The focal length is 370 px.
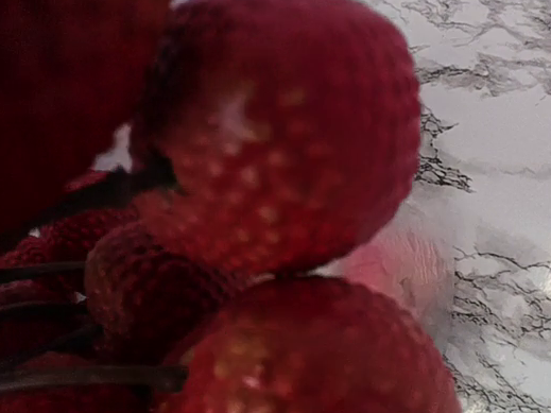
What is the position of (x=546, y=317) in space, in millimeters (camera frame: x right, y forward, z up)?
(172, 181, -73)

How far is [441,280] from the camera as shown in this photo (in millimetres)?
238

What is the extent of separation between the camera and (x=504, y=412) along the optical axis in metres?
0.179

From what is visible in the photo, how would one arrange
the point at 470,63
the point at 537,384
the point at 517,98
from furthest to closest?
the point at 470,63
the point at 517,98
the point at 537,384

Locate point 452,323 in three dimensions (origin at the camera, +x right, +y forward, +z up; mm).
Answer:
(121, 223, -81)

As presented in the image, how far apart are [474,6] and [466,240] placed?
0.720 feet

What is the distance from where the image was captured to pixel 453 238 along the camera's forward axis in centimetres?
24.1

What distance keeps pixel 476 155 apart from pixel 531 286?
10.5cm

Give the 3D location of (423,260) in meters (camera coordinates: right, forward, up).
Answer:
(0.108, 0.252, -0.040)

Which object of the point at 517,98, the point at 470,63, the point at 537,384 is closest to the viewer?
the point at 537,384

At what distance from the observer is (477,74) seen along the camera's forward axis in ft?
0.845

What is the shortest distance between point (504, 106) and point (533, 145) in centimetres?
4.0

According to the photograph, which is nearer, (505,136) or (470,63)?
(505,136)

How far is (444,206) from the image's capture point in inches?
9.92

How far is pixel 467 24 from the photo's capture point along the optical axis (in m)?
0.273

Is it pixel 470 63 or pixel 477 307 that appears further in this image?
pixel 470 63

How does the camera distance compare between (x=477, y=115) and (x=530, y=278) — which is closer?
(x=530, y=278)

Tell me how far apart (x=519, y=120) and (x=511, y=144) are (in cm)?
2.2

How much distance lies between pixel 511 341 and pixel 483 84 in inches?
7.75

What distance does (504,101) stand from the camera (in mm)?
237

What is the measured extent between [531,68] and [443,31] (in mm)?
96

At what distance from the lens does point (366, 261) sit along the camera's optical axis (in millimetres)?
282

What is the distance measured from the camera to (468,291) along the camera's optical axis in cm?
22.3
